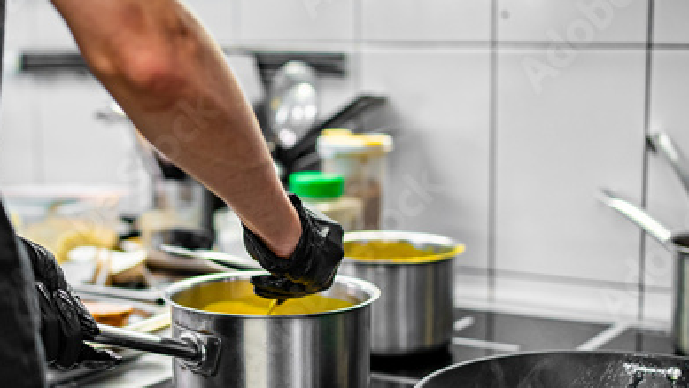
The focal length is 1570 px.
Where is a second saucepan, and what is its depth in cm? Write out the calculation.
Pixel: (406, 287)
Opposite edges: (387, 231), (427, 351)
Span in the image = √((427 − 387)² + (351 − 231)²) = 126 px
True span ≈ 14.6 cm
Depth = focal length × true span / span in the image = 1570 × 14.6 / 126 = 181.9 cm
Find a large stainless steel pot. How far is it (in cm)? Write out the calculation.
Pixel: (263, 364)
Opposite edges: (96, 339), (369, 378)
Span in the image = √((369 − 96)² + (378 − 339)²) = 276 px
True span ≈ 26.6 cm
Depth = focal length × true span / span in the image = 1570 × 26.6 / 276 = 151.3 cm
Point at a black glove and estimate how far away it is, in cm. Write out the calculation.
Pixel: (64, 316)
Opposite edges: (22, 238), (89, 367)
Span in the image = √((89 − 22)² + (367 − 238)²) = 145 px
True span ≈ 13.2 cm
Depth = focal length × true span / span in the image = 1570 × 13.2 / 145 = 142.9 cm
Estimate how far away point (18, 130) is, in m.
2.63
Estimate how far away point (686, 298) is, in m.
1.76
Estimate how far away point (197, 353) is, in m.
1.50
